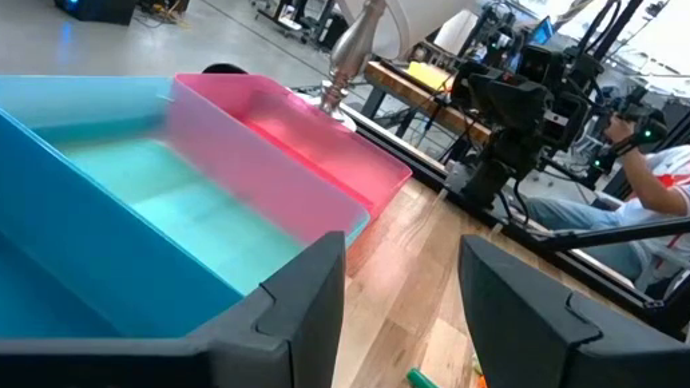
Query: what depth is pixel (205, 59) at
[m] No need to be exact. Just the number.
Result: 3.53
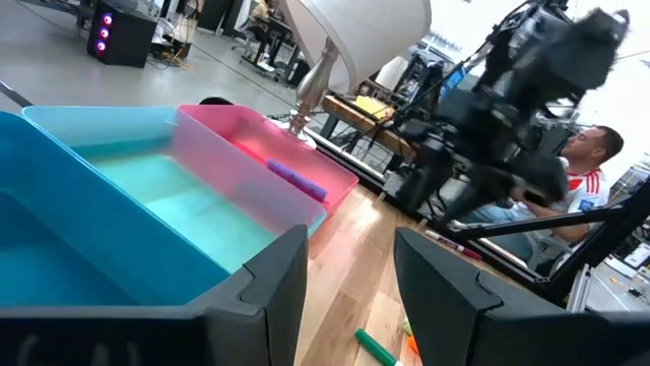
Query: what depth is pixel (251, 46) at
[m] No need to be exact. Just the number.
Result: 5.05
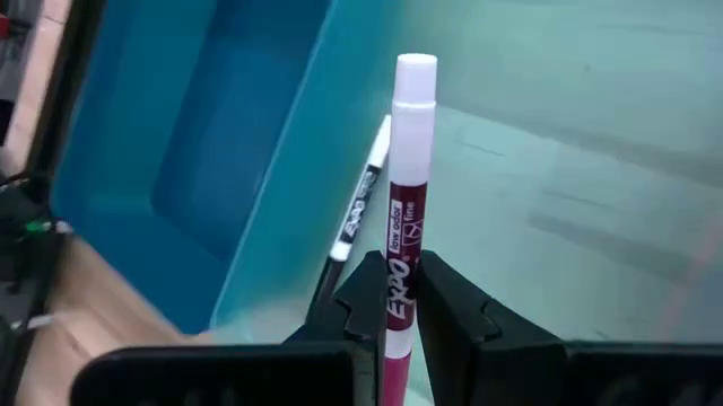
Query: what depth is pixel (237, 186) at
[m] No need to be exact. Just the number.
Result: 0.27
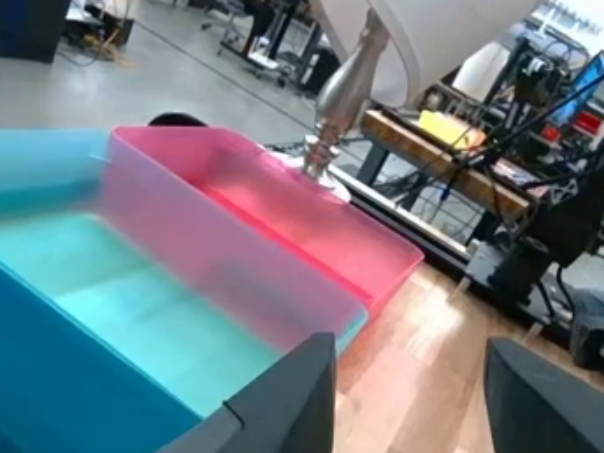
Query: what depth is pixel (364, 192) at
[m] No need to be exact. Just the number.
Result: 0.87
